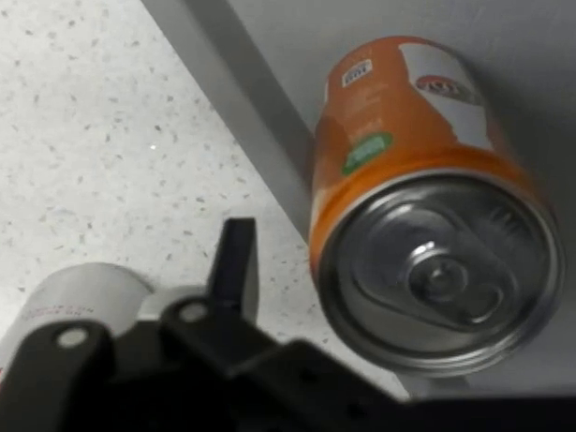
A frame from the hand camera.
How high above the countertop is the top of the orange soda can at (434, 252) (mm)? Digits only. 107
